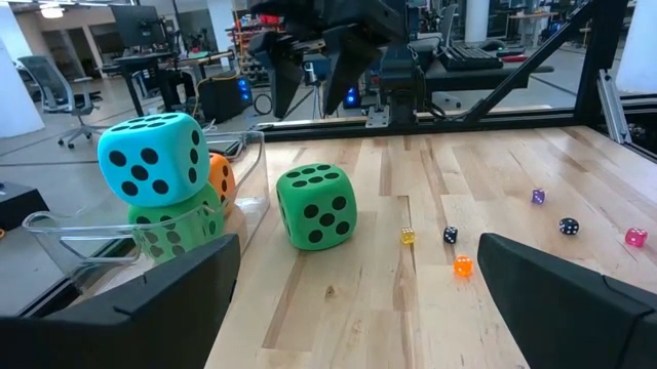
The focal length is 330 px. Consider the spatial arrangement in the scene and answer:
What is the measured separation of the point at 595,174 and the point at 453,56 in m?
0.714

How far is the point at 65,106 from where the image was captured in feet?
12.843

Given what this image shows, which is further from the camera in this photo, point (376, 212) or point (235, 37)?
point (235, 37)

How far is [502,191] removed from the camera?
0.465m

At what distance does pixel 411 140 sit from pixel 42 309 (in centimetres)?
62.0

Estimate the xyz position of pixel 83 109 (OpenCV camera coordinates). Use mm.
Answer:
(-2995, -953, 3975)

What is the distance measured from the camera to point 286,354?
26.8cm

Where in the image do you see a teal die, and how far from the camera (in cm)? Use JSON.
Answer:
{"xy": [154, 155], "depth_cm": 31.3}

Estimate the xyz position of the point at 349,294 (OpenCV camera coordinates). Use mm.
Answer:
(17, 103, 320)

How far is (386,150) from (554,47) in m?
0.367

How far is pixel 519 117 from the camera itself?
69.5cm

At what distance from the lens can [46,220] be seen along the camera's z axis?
0.313 m

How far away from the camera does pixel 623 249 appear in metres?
0.333

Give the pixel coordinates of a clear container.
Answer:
(62, 235)

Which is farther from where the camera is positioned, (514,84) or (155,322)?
(514,84)

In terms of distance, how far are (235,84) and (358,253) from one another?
4705 millimetres

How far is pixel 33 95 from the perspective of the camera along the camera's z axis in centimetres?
465.8

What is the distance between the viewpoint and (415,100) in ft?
2.307

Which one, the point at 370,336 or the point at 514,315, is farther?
the point at 370,336
